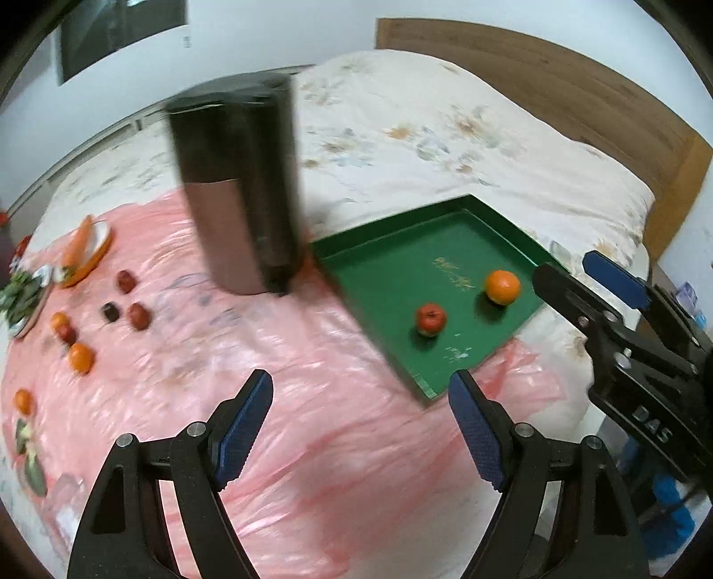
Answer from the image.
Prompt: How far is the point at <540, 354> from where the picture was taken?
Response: It's about 258mm away.

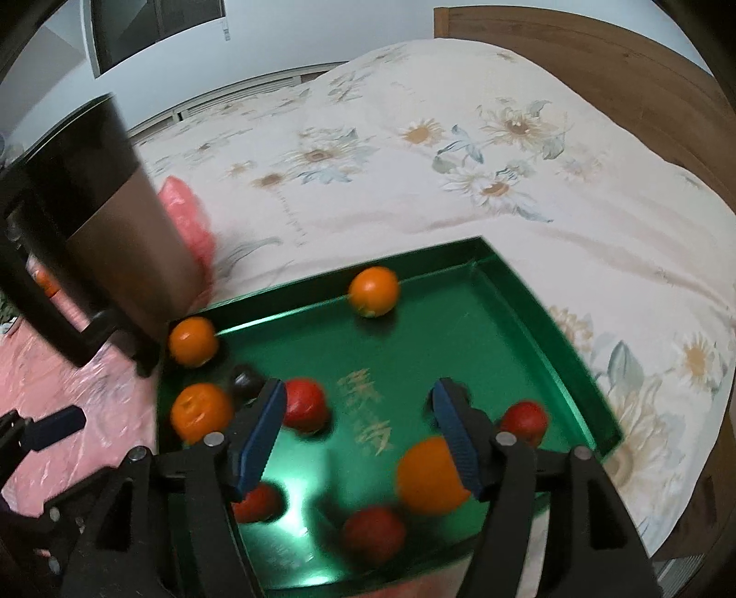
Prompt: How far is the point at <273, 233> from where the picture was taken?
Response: It's about 297mm away.

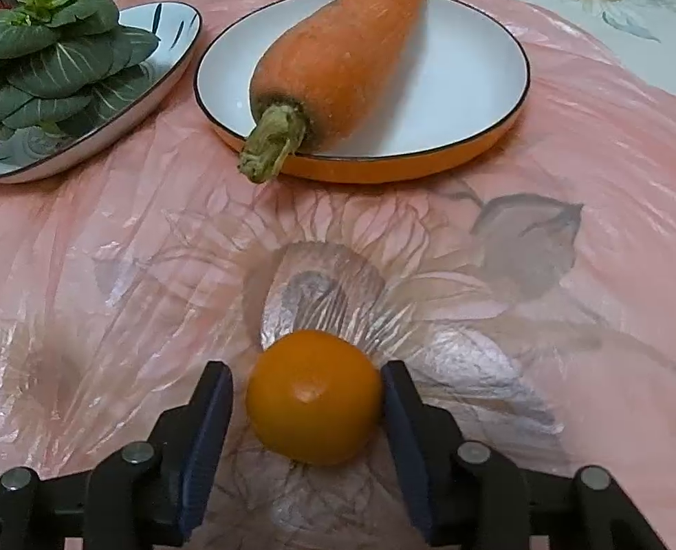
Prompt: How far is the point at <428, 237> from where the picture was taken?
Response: It's about 152mm away.

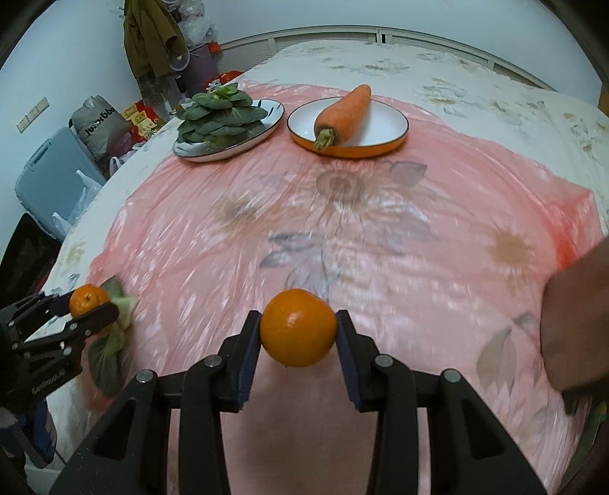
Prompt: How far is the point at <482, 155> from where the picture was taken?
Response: It's about 224mm away.

